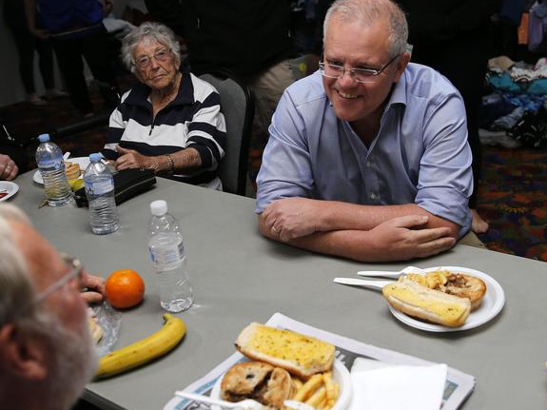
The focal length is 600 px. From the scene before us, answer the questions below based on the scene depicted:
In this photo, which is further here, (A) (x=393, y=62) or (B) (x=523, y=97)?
(B) (x=523, y=97)

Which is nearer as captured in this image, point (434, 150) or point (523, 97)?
point (434, 150)

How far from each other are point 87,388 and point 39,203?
1079 millimetres

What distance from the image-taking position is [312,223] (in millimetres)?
1600

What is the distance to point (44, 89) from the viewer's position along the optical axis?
6.97 metres

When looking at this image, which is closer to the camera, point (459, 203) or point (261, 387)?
point (261, 387)

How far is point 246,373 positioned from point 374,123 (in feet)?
3.27

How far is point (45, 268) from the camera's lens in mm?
781

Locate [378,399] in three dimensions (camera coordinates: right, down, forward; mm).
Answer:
(192, 356, 1114)

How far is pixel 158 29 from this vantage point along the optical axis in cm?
272

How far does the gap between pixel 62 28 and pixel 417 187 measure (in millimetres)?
4092

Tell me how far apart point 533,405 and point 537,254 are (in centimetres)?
219

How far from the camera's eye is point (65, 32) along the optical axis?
198 inches

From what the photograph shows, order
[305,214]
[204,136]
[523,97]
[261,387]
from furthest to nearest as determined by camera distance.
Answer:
[523,97]
[204,136]
[305,214]
[261,387]

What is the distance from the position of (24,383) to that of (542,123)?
4.28 meters

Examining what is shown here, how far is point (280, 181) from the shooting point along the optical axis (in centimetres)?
184

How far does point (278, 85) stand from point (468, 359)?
7.59ft

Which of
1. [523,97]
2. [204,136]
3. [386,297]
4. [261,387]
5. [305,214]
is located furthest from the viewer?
[523,97]

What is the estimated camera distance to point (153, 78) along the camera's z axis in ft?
8.55

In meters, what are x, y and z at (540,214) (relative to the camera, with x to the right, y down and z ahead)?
(1.55, 0.05, 3.52)

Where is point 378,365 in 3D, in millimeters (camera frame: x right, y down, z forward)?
(204, 314, 1187)

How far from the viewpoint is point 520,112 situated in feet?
14.3

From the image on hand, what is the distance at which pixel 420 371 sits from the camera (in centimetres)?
115
